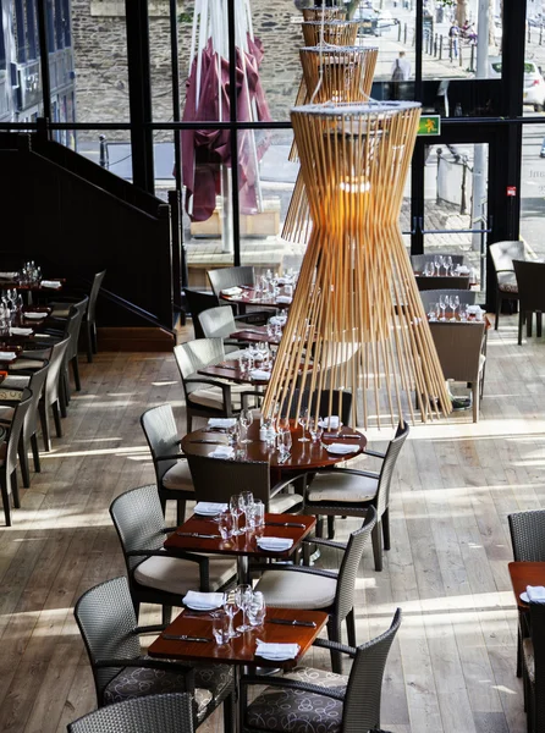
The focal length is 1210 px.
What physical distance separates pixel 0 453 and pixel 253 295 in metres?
4.62

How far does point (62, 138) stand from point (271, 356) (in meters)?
5.86

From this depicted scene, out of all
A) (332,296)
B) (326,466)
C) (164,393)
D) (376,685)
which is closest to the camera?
(332,296)

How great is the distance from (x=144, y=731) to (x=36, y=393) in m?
4.84

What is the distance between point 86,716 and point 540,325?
1006cm

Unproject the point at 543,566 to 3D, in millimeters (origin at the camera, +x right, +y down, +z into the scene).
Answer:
(1398, 1032, 6258)

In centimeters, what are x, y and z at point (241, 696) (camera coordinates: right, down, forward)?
(-14, 152, 556)

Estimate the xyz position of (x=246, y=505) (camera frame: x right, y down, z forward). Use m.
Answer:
(-0.14, 0.73, 6.40)

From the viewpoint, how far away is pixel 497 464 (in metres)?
9.82

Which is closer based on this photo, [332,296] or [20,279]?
[332,296]

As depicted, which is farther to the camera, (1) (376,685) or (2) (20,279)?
(2) (20,279)

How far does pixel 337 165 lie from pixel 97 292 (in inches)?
382

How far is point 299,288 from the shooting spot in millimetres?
3762

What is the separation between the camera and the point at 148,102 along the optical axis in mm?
14711

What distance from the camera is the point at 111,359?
43.8 ft

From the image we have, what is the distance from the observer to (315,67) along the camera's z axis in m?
6.12

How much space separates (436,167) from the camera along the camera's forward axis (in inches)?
578

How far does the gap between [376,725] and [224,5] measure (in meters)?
10.8

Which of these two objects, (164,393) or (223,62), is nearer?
(164,393)

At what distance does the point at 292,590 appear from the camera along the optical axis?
639 cm

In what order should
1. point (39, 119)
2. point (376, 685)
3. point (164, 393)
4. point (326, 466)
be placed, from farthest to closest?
point (39, 119) > point (164, 393) > point (326, 466) > point (376, 685)

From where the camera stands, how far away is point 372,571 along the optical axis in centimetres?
789

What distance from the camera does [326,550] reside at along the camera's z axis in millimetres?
8203
